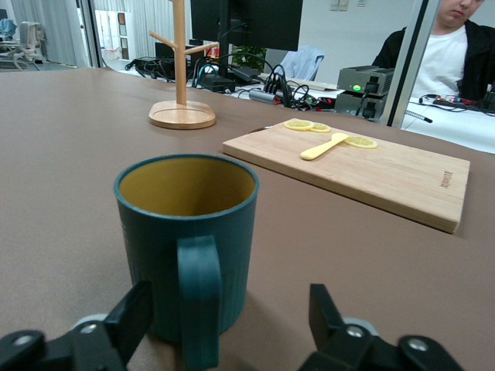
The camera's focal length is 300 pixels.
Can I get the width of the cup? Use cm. From the image, the width of the cup is estimated at 7.0 cm.
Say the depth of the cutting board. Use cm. Relative to the camera, the cutting board sits at a depth of 38.6 cm.
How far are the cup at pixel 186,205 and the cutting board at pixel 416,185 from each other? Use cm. The distance from the cup at pixel 186,205 to the cutting board at pixel 416,185 is 31.1 cm.
